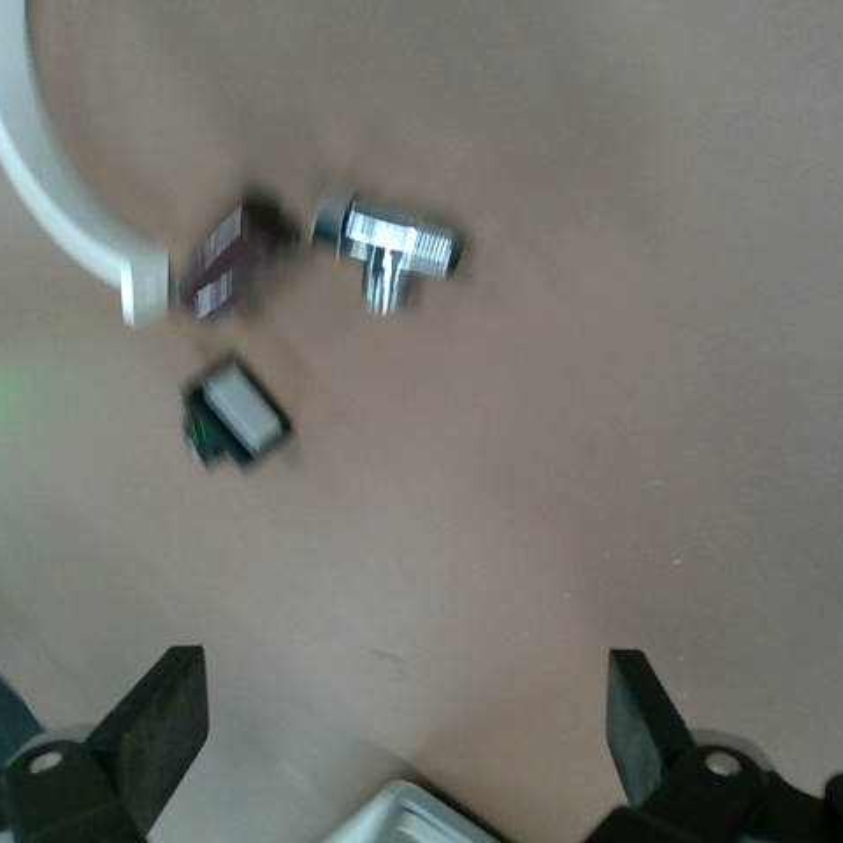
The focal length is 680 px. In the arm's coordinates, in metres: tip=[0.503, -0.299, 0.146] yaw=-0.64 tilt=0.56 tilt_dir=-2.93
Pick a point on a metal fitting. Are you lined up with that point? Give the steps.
Metal fitting: at (399, 246)
Spot straight below the gripper: (562, 411)
Gap right in the image ≈ -0.063 m
Gap up in the image ≈ 0.070 m
Image right, in the arm's axes = (cos(yaw), sin(yaw)) = (cos(-0.64), sin(-0.64)) = (0.802, -0.597)
Image up, in the arm's axes = (-sin(yaw), cos(yaw)) = (0.597, 0.802)
Move = gap right × image right + gap up × image up = -0.063 × (0.802, -0.597) + 0.070 × (0.597, 0.802) = (-0.009, 0.094) m
Target = tip + move = (0.503, -0.299) + (-0.009, 0.094) = (0.494, -0.205) m
Length of the move = √((-0.009)² + 0.094²) = 0.094 m
Lined up (within 0.02 m)? 0.094 ≥ 0.02, so no
